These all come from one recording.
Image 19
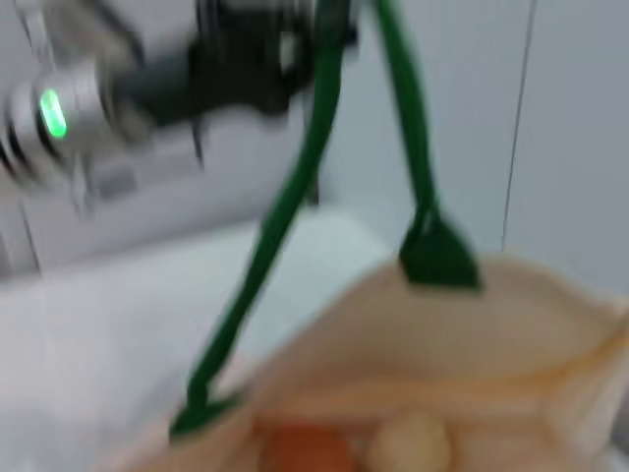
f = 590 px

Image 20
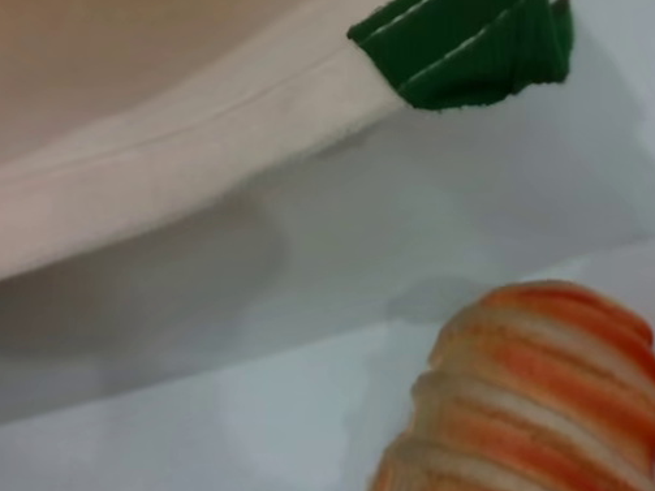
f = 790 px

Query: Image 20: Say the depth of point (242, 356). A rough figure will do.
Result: Roughly 9 inches from the viewpoint.
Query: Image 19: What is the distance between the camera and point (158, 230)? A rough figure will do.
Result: Close to 30 inches.
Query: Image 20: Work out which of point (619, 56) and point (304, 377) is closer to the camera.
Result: Point (304, 377), I think.
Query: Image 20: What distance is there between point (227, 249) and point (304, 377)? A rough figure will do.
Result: It comes to 2 inches.
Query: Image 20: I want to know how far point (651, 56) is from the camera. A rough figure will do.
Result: I'd estimate 11 inches.
